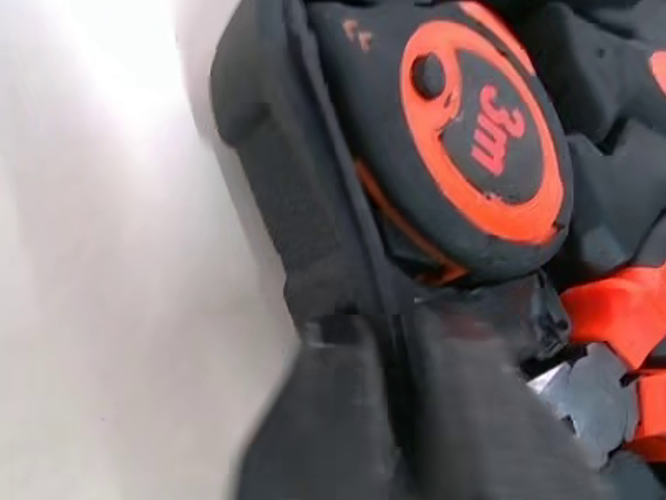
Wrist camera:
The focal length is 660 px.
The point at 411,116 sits 0.107 meters from the camera.
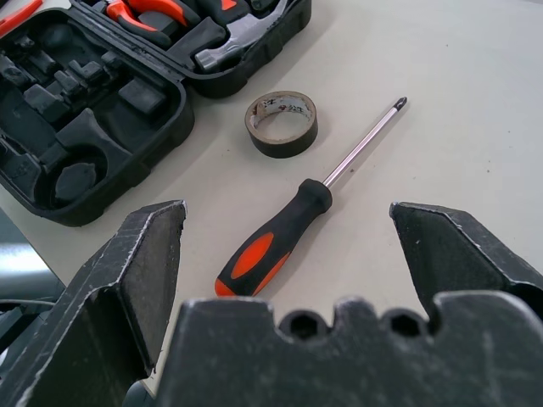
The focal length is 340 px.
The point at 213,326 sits 0.049 meters from the camera.
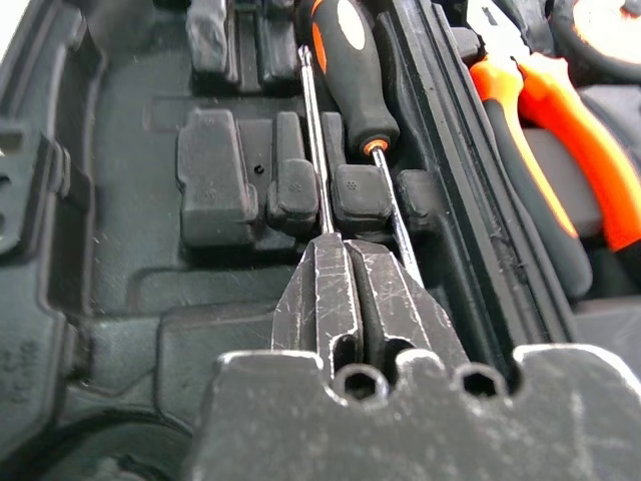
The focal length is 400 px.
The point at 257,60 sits 0.164 meters from the camera.
